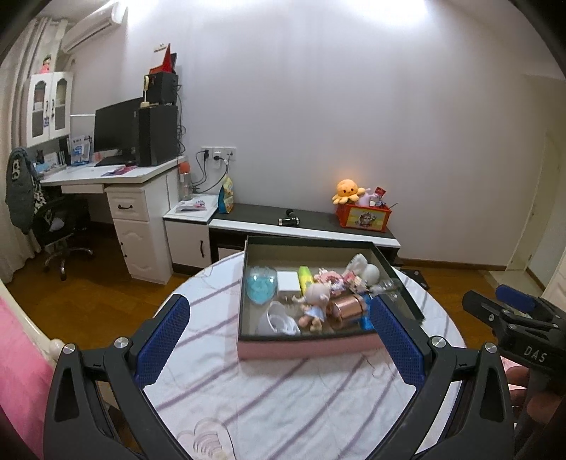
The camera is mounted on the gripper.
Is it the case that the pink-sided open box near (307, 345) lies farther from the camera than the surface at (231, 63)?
nope

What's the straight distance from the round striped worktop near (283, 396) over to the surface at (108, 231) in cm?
Close to 225.8 cm.

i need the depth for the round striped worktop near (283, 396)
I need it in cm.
Close to 21.4 cm.

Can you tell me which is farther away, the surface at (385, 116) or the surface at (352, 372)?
My answer is the surface at (385, 116).

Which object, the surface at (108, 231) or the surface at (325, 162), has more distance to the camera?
The surface at (108, 231) lies farther out.

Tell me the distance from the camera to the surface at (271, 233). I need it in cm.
It's roughly 120.4 cm from the lens.

